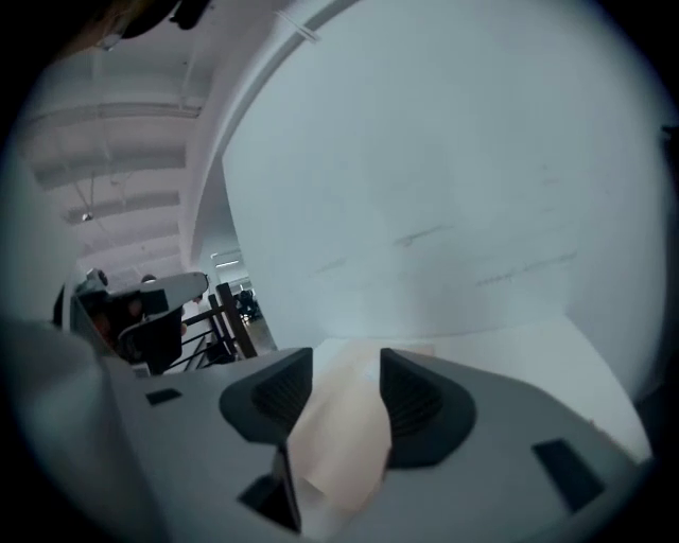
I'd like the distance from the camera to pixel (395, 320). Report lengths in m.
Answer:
0.480 meters
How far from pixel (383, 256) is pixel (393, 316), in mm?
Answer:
193 millimeters
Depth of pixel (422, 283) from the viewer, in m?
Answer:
0.409 meters
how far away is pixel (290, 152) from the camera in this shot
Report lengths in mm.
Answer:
555 millimeters
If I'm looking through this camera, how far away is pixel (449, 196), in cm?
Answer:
32.3 centimeters
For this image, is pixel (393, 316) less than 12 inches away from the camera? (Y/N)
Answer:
N
